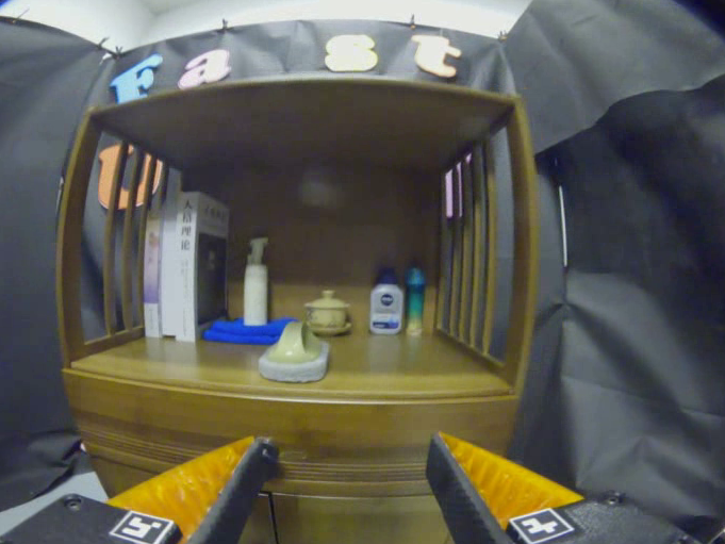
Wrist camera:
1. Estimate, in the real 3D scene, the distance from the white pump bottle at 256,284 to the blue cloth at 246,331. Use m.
That's roughly 0.131 meters.
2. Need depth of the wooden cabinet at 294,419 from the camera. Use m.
The camera is 0.300 meters from the wooden cabinet at 294,419.
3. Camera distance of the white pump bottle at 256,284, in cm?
The depth is 61.2 centimeters.
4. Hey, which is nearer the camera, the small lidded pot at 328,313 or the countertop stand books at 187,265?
The countertop stand books, it seems.
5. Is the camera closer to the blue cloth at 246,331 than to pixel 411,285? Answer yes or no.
yes
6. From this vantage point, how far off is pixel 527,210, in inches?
Around 12.4 inches.
